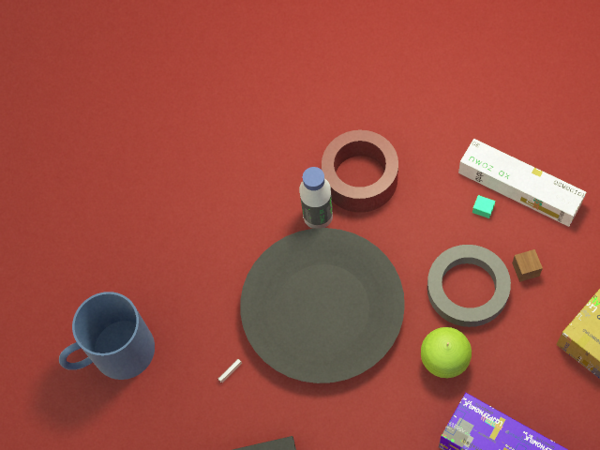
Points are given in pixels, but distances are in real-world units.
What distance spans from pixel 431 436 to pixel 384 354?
4.92 inches

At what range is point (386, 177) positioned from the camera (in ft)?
5.060

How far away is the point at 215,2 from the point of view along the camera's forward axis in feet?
5.727

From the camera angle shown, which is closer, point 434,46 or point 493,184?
point 493,184

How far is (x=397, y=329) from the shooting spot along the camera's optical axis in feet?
4.835

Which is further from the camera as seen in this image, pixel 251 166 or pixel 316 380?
pixel 251 166

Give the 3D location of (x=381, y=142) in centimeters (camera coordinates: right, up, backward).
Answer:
(11.9, 12.1, -156.6)

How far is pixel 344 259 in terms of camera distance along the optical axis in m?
1.538

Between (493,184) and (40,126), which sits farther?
(40,126)

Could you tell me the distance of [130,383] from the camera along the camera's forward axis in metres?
1.491

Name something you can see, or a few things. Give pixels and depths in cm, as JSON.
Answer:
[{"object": "cube", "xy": [527, 265], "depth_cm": 149.2}]

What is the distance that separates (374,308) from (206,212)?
0.292m

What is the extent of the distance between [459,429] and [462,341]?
12.2cm

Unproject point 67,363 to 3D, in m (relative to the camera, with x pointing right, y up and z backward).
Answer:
(-0.314, -0.186, -1.442)

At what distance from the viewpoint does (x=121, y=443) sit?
4.781 ft

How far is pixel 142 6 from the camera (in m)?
1.752

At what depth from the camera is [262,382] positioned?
1.480 meters

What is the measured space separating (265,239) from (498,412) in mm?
423
